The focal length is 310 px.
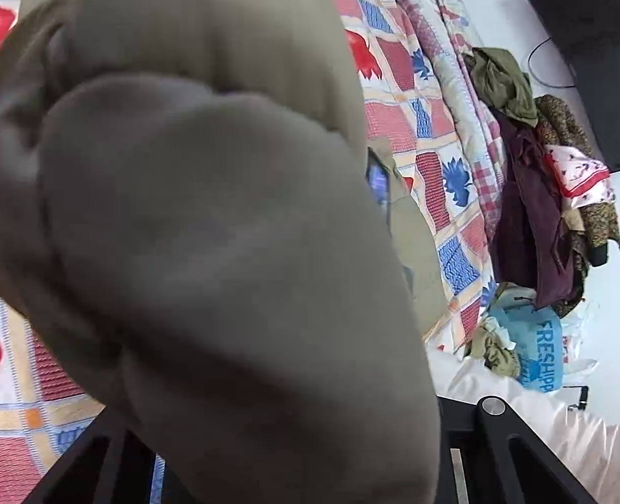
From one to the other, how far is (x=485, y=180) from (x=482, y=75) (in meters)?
0.281

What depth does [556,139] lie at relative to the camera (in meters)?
0.572

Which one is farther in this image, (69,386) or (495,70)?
(495,70)

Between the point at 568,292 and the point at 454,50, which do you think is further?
the point at 454,50

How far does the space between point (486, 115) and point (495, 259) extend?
36.1 cm

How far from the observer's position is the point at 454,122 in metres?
0.672

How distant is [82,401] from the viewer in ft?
0.601

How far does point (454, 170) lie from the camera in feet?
2.061

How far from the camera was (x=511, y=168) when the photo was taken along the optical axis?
621 mm

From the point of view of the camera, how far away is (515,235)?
597 millimetres

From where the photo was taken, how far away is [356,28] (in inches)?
18.81

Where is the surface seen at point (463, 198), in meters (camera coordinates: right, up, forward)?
(0.341, 0.116, 0.621)

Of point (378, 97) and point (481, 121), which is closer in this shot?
point (378, 97)

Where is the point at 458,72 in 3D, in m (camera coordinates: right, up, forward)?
(0.384, 0.459, 0.635)

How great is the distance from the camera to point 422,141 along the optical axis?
0.525 metres

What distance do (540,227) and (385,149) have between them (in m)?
0.432

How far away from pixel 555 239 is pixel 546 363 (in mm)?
444
